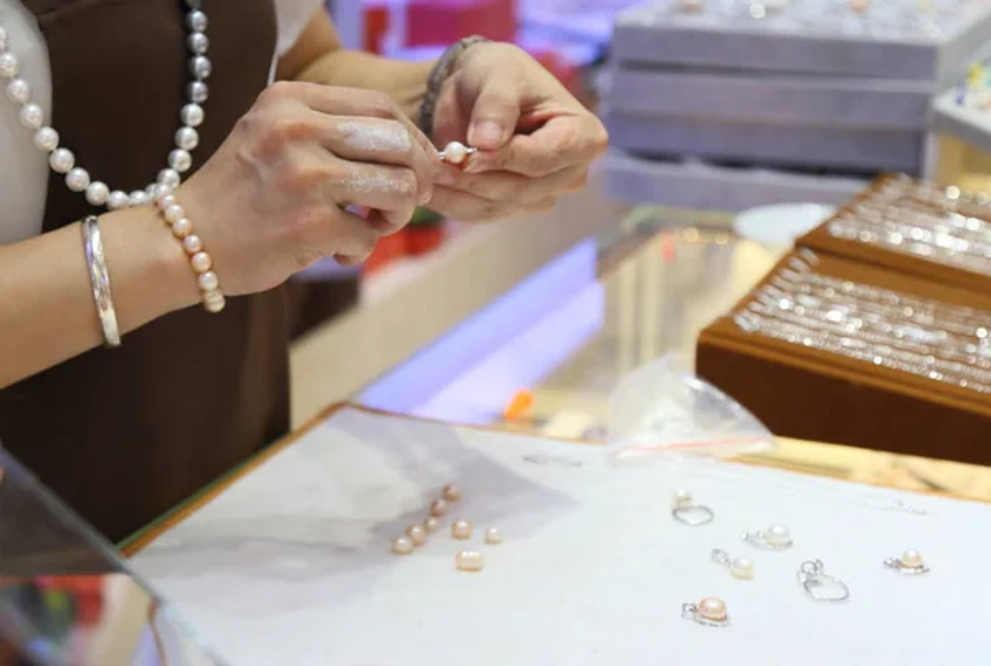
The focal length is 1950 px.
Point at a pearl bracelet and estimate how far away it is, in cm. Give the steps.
Location: (194, 252)
Opposite edges: (165, 195), (220, 309)
Size in pixels = sqrt((220 - 165)**2 + (309 - 195)**2) = 127 px
Physical size ~ 5.9 cm
Distance = focal length * physical size / size in pixels = 1950 * 5.9 / 127 = 90.6 cm
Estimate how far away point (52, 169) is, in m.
0.987
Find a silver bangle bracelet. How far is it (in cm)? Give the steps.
Location: (99, 281)
Opposite edges: (88, 217), (113, 346)
Size in pixels = sqrt((113 - 88)**2 + (346 - 217)**2) = 131 px
Physical size ~ 6.1 cm
Distance = focal length * physical size / size in pixels = 1950 * 6.1 / 131 = 90.8 cm
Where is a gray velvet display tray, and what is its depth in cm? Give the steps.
Location: (767, 142)
Opposite edges: (608, 126), (922, 152)
Size in pixels = sqrt((922 - 608)**2 + (152 - 126)**2) = 315 px
Physical size ~ 27.8 cm
Distance = focal length * physical size / size in pixels = 1950 * 27.8 / 315 = 172.1 cm
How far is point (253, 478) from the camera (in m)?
1.084
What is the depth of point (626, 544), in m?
1.002
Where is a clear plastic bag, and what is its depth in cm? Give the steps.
Location: (678, 417)
Opposite edges: (610, 405), (773, 437)
Size in pixels = sqrt((773 - 610)**2 + (437 - 405)**2) = 166 px
Physical size ~ 9.8 cm
Distance = focal length * physical size / size in pixels = 1950 * 9.8 / 166 = 115.1 cm
